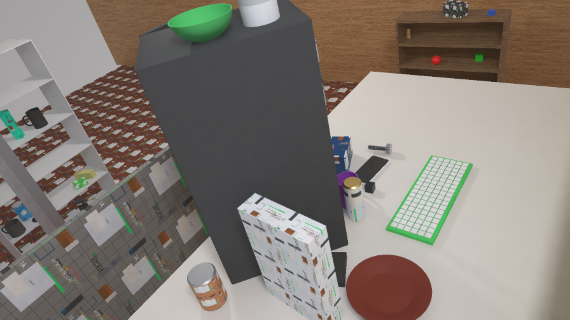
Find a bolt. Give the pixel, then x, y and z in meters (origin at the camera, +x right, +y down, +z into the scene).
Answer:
[382, 148], at (0.340, -0.041, 1.395)

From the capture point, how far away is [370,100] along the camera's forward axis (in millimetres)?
1721

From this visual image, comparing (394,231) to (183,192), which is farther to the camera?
(183,192)

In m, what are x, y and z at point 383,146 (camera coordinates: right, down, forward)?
(0.356, -0.049, 1.441)

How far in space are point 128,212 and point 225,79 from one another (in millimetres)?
778

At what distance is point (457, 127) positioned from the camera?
1.444 metres

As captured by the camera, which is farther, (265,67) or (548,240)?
(548,240)

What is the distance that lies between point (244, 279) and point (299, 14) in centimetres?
69.0

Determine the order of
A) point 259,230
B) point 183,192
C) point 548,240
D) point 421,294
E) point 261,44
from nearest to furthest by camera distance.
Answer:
1. point 261,44
2. point 259,230
3. point 421,294
4. point 548,240
5. point 183,192

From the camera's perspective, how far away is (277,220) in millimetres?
807

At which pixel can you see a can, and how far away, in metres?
[354,199], 1.118 metres

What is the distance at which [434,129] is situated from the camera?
1459 millimetres

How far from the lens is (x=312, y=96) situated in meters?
0.835

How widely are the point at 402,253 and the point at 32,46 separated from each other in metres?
2.332

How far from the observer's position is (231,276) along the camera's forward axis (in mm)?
1065

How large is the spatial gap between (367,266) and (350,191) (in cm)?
20.4

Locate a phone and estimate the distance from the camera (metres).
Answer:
[371,169], 1.340 metres

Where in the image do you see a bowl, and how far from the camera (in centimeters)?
(200, 16), 82.5 centimeters

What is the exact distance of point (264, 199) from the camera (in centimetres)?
86.5

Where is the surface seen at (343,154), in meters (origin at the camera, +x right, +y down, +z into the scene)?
(0.194, -0.018, 1.324)

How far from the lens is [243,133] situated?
0.843 meters
